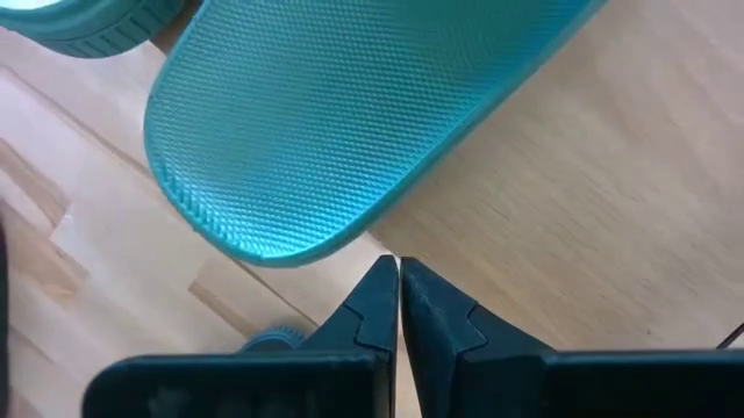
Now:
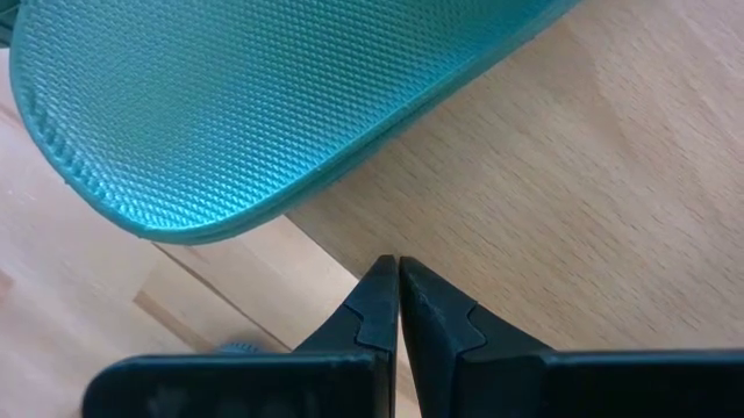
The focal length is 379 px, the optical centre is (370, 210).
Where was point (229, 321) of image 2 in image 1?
[272, 307]
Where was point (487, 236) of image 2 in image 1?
[507, 225]
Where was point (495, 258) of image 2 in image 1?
[516, 245]
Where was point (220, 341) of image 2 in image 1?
[264, 326]
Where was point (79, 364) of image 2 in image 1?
[143, 345]
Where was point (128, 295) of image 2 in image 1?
[184, 285]
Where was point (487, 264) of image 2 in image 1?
[508, 251]
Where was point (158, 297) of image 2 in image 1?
[210, 286]
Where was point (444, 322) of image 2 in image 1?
on the gripper
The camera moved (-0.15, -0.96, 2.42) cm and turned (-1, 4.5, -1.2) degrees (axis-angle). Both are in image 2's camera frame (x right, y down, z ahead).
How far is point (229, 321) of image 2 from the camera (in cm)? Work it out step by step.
Match in image 1: (272, 307)
Lens distortion: small
Without the rotation = (272, 307) rotated by (1, -4.5, 1.2) degrees = (238, 300)
Shift in y = 300 − 321 = -21 px
Pixels from centre = 300 − 210 = 90 px
Depth = (focal length × move down − pixels from centre × move ahead) ÷ shift = (379 × (-0.96) − 90 × 2.42) ÷ (-21) = (-363.84 − 217.8) ÷ (-21) = -581.64 ÷ (-21) = 27.7 cm
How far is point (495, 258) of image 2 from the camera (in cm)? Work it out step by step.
Match in image 1: (516, 245)
Lens distortion: small
Without the rotation = (516, 245) rotated by (1, -4.5, 1.2) degrees = (482, 240)
Shift in y = 240 − 258 = -18 px
Pixels from centre = 240 − 210 = 30 px
Depth = (focal length × move down − pixels from centre × move ahead) ÷ shift = (379 × (-0.96) − 30 × 2.42) ÷ (-18) = (-363.84 − 72.6) ÷ (-18) = -436.44 ÷ (-18) = 24.2 cm
